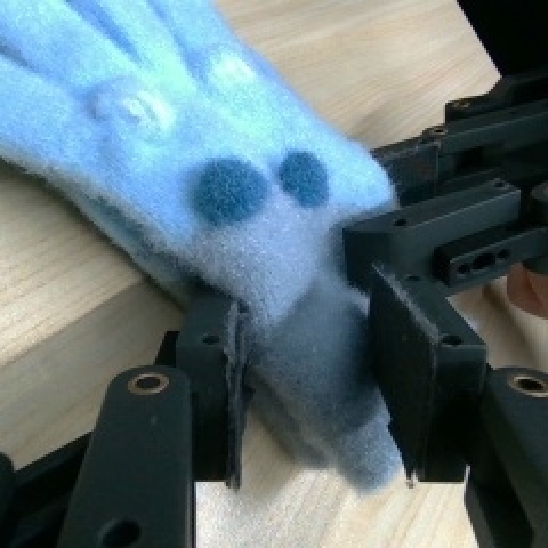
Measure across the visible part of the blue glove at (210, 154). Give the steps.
True size: about 4.7 cm
Opposite edges: (126, 250), (277, 79)
Apparent size = sqrt((277 - 126)^2 + (250 - 79)^2) = 228 px
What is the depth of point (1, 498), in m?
0.05
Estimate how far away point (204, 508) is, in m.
0.09
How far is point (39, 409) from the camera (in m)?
0.08
